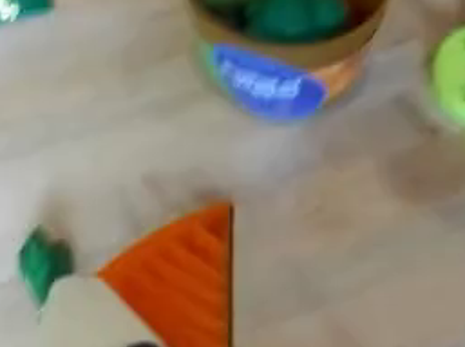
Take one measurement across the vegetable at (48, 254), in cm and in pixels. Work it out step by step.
Physical size ~ 3.7 cm
Endpoints: (25, 281), (62, 239)
Apparent size = sqrt((62 - 25)**2 + (281 - 239)**2) = 56 px
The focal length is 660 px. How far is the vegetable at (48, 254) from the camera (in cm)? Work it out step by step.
Distance = focal length * physical size / apparent size = 660 * 3.7 / 56 = 43.6 cm
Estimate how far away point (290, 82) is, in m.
0.432
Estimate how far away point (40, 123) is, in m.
0.502
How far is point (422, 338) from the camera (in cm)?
41.8
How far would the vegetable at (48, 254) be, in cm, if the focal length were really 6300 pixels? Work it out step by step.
Distance = focal length * physical size / apparent size = 6300 * 3.7 / 56 = 416.2 cm
